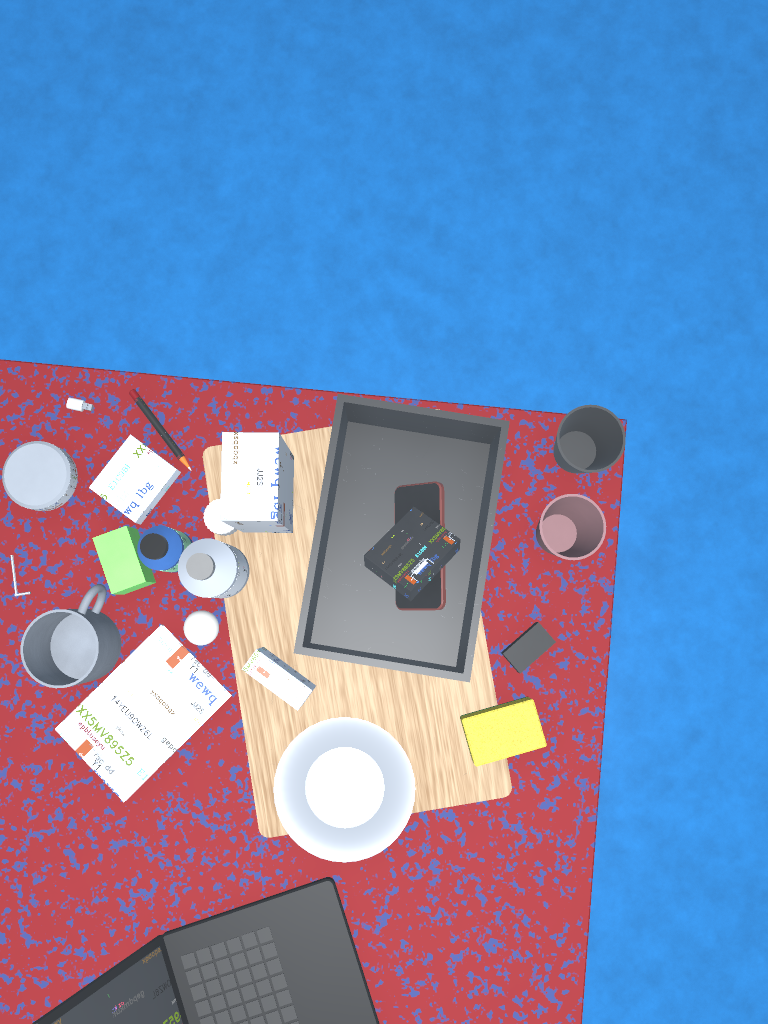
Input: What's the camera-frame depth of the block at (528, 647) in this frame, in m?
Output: 1.17
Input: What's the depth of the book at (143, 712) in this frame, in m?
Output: 1.18
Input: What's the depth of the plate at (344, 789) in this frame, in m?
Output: 1.17
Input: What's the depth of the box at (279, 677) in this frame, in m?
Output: 1.12
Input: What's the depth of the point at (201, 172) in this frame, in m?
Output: 2.22
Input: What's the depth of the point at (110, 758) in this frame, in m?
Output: 1.17
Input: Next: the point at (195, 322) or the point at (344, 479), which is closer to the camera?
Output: point at (344, 479)
